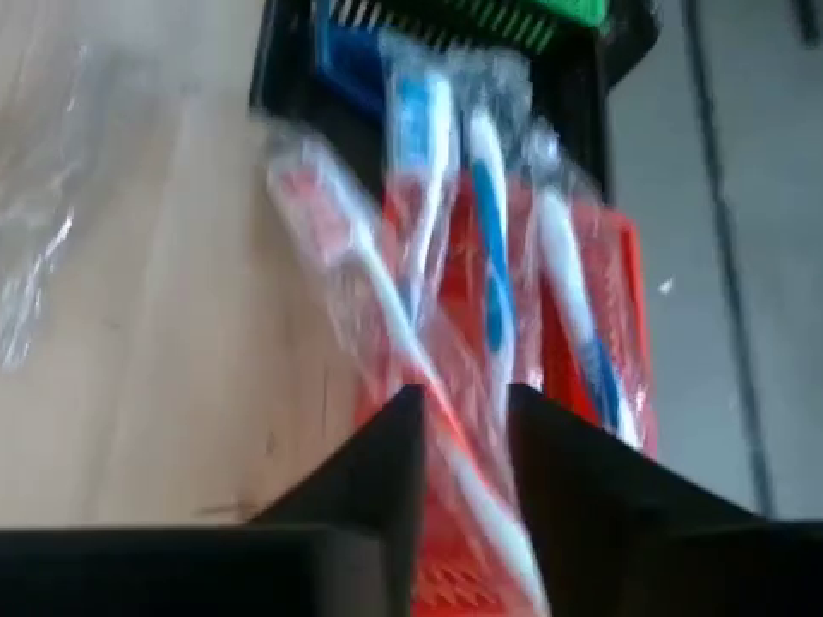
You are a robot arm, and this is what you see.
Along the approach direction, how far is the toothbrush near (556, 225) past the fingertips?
10.7 centimeters

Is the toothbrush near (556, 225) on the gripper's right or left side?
right

